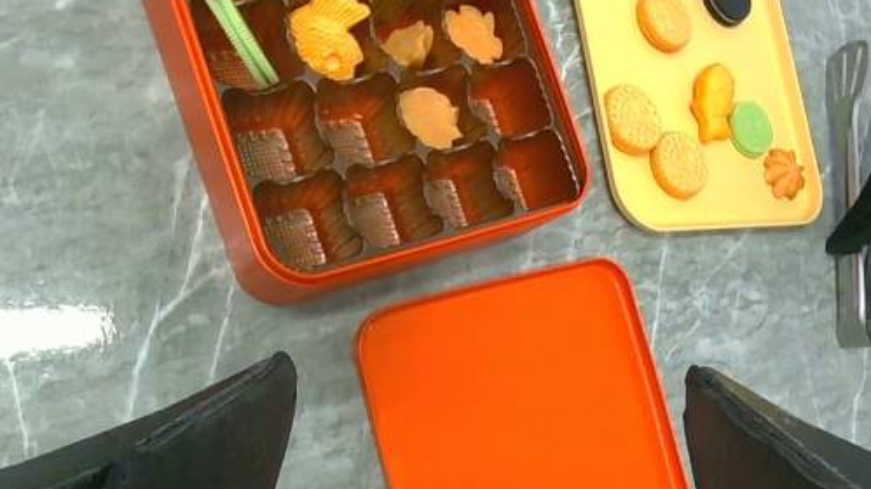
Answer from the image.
To stop the fish-shaped cookie from being pushed sideways into the lid, which side of the fish-shaped cookie should a stopper go on, right or left, as the camera sees it? Left
If the photo were rotated 90 degrees clockwise, which would be further right: the cookies or the fish-shaped cookie? The cookies
After turning the image 90 degrees clockwise, is the fish-shaped cookie above or below the lid? Below
In photo terms, if a rope tied to the cookies is pulled leftwards, does the cookies move away from the centre or toward the centre? Toward the centre
Relative to the cookies, is steering to the left a move away from or toward it? Away from
